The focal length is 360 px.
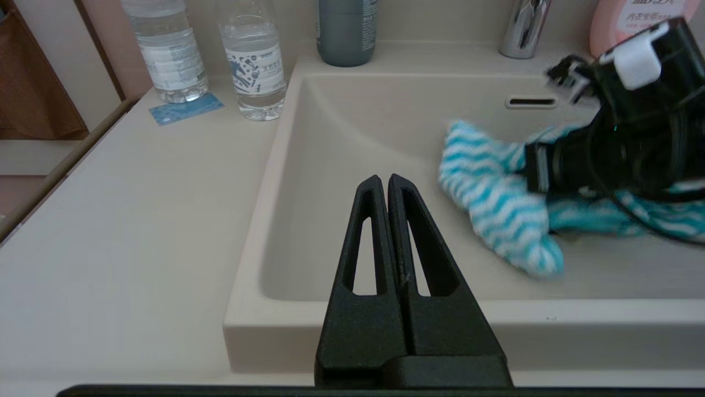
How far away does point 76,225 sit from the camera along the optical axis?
338 millimetres

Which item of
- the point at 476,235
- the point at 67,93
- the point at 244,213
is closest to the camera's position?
the point at 244,213

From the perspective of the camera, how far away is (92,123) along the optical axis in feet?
2.114

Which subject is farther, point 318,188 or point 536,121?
point 536,121

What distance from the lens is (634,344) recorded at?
0.680 feet

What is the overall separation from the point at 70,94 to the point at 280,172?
553mm

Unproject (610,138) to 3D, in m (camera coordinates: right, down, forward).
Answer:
(0.205, -0.051, 0.281)

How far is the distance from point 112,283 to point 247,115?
257mm

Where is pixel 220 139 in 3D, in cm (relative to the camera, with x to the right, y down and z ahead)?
(-16.3, -7.8, 43.7)

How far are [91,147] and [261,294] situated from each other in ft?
1.293

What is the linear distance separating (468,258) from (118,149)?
16.81 inches

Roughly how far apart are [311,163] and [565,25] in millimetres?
436

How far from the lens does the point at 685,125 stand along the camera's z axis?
23.2 centimetres

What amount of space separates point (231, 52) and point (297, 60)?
102 mm

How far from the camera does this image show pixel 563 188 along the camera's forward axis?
0.332m

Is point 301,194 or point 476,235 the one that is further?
point 476,235

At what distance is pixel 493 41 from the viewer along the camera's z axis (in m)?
0.530

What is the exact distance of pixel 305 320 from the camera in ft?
0.643

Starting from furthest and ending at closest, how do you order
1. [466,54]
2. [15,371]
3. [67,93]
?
[67,93], [466,54], [15,371]

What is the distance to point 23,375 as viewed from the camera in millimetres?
244

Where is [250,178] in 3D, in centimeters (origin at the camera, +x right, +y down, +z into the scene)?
(-11.1, -2.7, 38.3)

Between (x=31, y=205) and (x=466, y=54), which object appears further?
(x=466, y=54)

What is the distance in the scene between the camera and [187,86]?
0.485 meters
